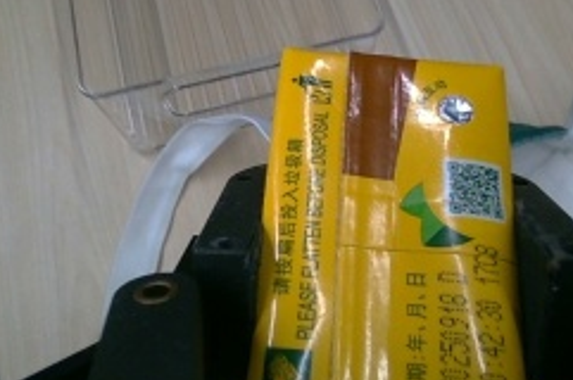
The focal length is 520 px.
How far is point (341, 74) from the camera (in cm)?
9.2
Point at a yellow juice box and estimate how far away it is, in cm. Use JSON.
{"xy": [386, 364], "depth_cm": 7.4}
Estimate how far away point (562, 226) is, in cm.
7.7
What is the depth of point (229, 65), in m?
0.343
